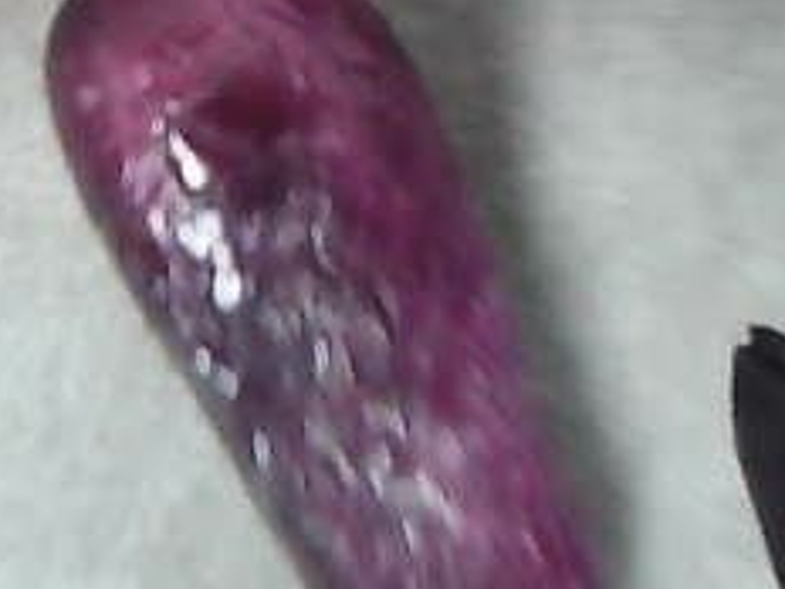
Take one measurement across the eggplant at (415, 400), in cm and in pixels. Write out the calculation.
True size ~ 3.4 cm
Edges: (248, 484), (518, 350)
Apparent size = sqrt((518 - 248)**2 + (484 - 350)**2) = 301 px
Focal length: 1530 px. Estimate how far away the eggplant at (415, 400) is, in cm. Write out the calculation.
Depth = focal length * true size / apparent size = 1530 * 3.4 / 301 = 17.3 cm
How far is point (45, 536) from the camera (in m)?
0.201
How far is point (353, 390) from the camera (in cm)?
16.5
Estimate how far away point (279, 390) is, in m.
0.163
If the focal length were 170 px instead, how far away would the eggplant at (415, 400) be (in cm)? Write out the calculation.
Depth = focal length * true size / apparent size = 170 * 3.4 / 301 = 1.9 cm
